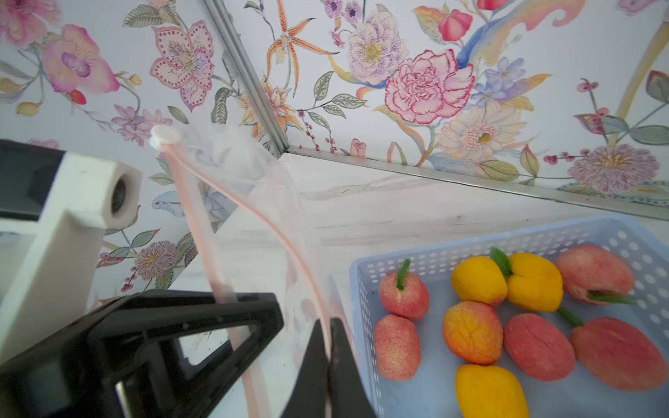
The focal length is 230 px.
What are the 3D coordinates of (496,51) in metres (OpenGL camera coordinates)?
(0.249, 0.203, -0.341)

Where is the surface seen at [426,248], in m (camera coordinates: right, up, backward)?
(0.135, -0.061, -0.317)

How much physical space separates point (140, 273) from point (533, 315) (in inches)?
28.22

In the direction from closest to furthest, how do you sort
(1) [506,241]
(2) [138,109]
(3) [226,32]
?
1. (1) [506,241]
2. (2) [138,109]
3. (3) [226,32]

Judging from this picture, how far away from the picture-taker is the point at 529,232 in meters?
0.296

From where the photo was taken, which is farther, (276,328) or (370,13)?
(370,13)

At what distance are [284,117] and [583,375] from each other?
0.715 meters

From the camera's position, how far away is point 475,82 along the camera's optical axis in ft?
1.247

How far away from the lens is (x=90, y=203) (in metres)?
0.095

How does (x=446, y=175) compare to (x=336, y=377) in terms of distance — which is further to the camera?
(x=446, y=175)

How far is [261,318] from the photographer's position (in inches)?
5.01

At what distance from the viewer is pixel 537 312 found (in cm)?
30.2

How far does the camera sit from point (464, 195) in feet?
1.502

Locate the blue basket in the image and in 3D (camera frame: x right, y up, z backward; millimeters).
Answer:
(507,237), at (233, -44, -301)

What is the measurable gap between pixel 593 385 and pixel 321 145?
62.0cm

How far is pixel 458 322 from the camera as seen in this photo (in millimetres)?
283

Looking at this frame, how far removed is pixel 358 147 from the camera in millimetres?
606

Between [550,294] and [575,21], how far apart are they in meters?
0.312
